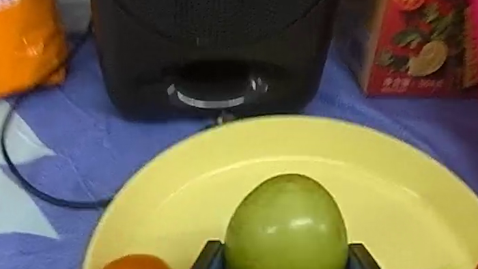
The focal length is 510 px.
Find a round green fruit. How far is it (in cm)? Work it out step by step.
Pixel: (286, 242)
Edge pixels: (225, 249), (347, 249)
Span in pixels = 347 - 225 = 122 px
Real span ≈ 3.3 cm
Distance from the camera = focal length * real span / span in pixels = 510 * 3.3 / 122 = 13.8 cm
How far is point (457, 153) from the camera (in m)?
0.282
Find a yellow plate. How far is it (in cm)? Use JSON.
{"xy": [411, 211], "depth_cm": 24.1}
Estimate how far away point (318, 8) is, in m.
0.246
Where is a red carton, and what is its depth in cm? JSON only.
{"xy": [403, 20], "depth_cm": 28.0}
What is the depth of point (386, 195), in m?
0.247
